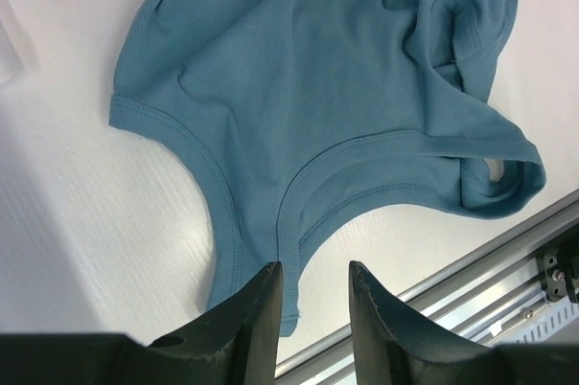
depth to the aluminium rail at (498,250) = 38.6 centimeters
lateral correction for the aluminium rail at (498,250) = Right
